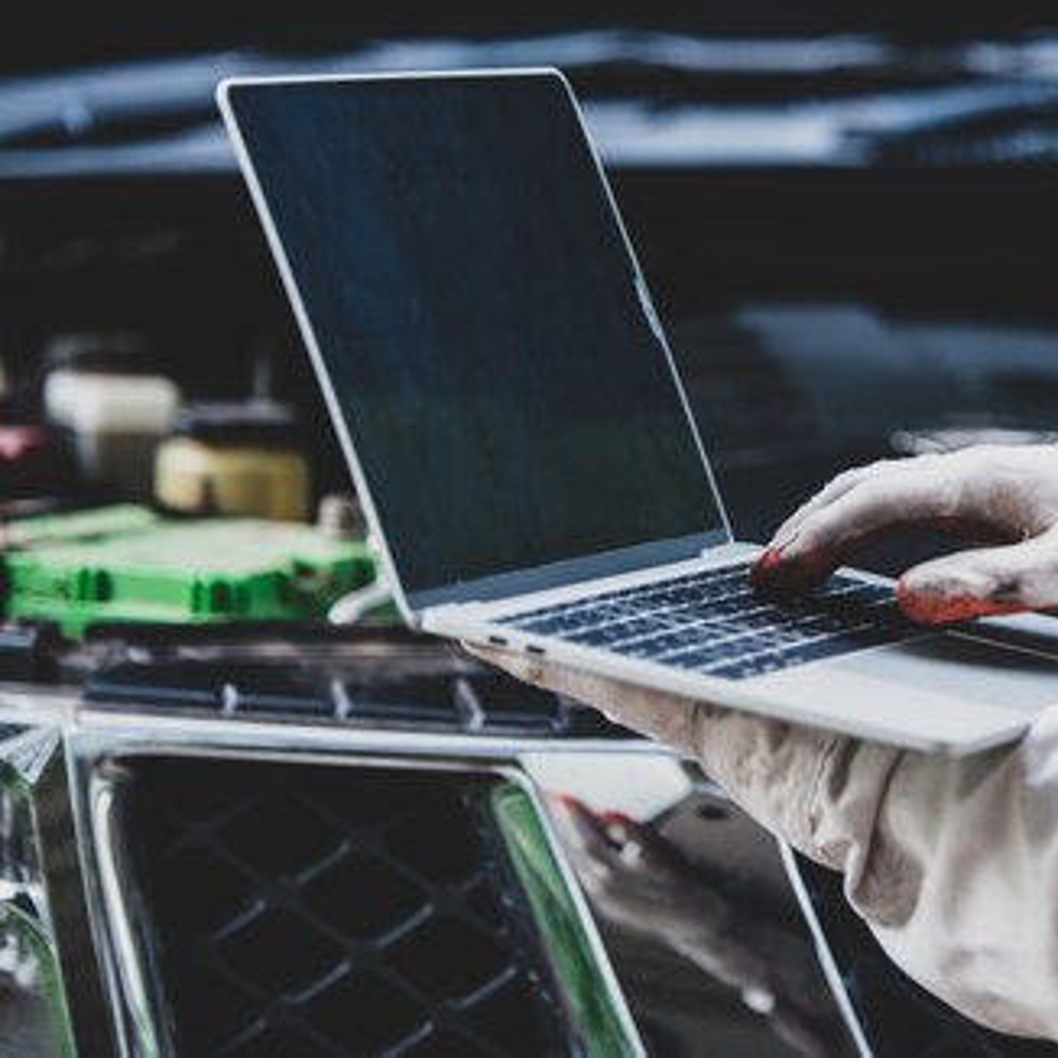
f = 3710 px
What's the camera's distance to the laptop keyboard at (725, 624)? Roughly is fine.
132 cm
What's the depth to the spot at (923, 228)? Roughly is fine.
223 cm
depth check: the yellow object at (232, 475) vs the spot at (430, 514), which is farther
the yellow object at (232, 475)
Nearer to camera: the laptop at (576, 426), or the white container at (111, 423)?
the laptop
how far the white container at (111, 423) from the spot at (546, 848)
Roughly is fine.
61 cm
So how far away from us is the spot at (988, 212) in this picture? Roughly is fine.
221 cm
